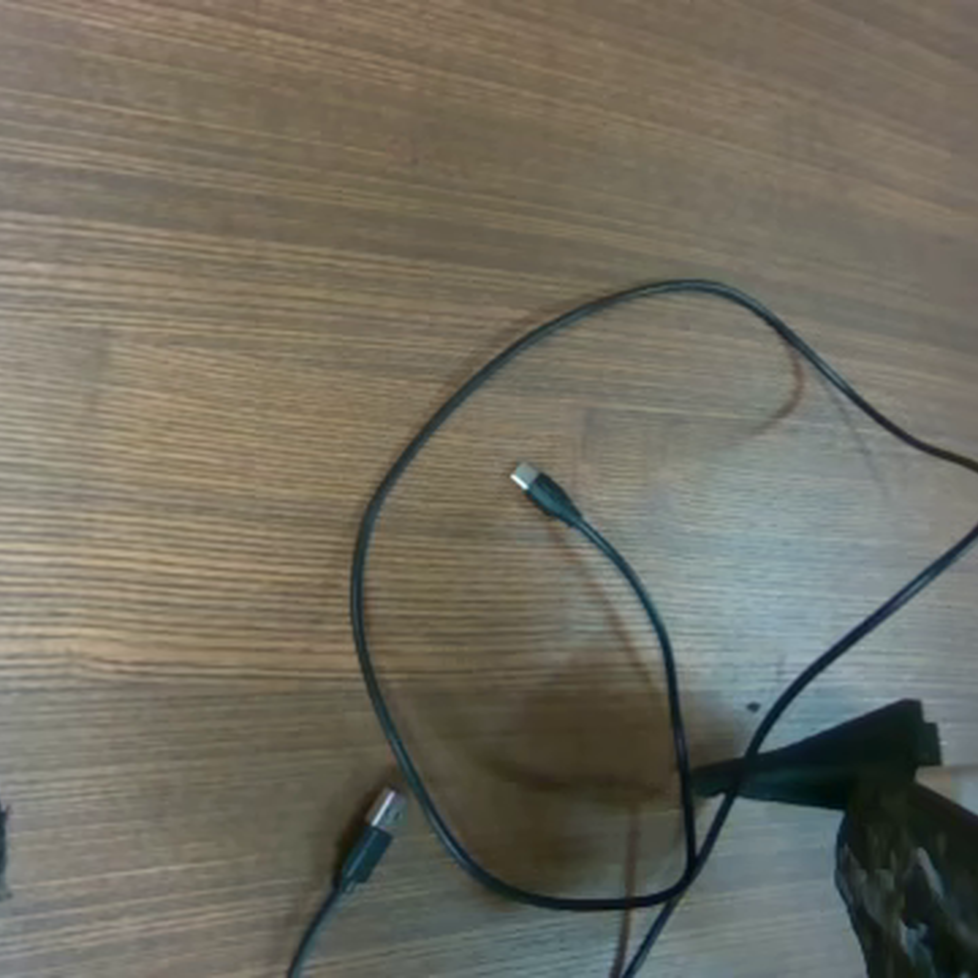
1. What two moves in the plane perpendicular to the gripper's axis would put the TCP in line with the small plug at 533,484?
Shift 3.7 cm right and 6.2 cm down.
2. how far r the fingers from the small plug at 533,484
I'd put it at 22.1 cm.
